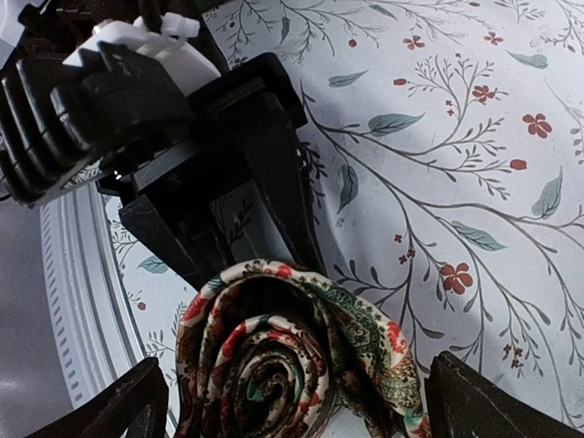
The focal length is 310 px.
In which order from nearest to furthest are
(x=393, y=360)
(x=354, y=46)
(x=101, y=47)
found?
(x=101, y=47)
(x=393, y=360)
(x=354, y=46)

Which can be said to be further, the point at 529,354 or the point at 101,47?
the point at 529,354

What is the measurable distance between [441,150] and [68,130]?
0.511ft

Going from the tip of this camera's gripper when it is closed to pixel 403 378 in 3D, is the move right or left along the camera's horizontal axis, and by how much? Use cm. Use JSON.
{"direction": "right", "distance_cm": 3.0}

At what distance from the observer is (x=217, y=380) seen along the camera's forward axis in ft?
0.313

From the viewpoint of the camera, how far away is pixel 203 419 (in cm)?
9.1

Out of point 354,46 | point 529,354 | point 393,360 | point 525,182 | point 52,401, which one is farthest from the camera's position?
point 52,401

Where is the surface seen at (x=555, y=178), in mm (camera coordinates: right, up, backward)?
(131, 19, -117)

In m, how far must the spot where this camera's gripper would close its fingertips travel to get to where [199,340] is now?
0.035

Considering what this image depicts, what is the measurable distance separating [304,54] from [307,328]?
7.25 inches

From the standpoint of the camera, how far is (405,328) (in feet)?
0.426

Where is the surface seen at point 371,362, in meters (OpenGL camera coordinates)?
(0.024, -0.046, -0.088)

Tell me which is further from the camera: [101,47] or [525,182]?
[525,182]

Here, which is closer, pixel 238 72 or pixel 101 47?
pixel 101 47

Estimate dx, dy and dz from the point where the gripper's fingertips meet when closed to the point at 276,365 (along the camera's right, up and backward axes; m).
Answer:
(-0.008, 0.000, -0.007)

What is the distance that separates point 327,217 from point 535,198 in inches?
4.27

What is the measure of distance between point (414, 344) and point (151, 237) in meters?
0.125

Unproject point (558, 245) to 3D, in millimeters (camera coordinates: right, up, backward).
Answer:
(125, -14, -110)

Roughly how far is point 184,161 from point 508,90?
173 millimetres

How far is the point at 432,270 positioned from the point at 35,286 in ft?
1.280

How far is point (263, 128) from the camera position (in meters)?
0.112

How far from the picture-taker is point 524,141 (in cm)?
12.8

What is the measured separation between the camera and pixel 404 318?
13.2 cm

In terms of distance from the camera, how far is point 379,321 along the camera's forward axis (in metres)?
0.083

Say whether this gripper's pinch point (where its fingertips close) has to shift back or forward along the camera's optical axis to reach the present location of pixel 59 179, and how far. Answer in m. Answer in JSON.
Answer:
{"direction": "back", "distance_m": 0.048}

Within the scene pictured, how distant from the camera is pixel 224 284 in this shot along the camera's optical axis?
0.308ft

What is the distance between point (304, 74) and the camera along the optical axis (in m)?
0.194
